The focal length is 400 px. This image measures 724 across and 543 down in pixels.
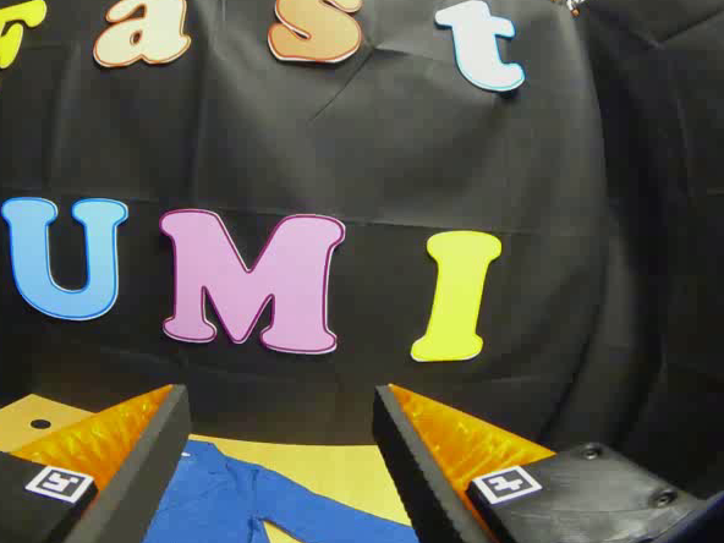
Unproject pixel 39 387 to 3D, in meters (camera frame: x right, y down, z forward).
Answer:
(-0.799, 0.392, 0.725)

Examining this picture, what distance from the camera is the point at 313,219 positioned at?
70.0 cm

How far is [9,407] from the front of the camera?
2.114ft

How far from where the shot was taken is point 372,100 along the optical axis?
668 mm

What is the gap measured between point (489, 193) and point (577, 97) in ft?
1.227

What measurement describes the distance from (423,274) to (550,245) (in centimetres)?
30.1

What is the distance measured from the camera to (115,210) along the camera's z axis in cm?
65.1

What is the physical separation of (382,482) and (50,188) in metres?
0.990

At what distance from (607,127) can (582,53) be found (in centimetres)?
22.0

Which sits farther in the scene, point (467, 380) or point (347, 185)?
point (467, 380)

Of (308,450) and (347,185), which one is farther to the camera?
(308,450)

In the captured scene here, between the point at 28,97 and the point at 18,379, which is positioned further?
the point at 18,379

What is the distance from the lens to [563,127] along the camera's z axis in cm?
73.6

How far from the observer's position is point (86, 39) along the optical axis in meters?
0.540

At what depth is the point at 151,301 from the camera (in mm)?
710

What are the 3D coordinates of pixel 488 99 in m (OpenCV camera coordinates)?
(0.276, -0.377, 0.698)

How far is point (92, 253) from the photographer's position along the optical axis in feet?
2.175
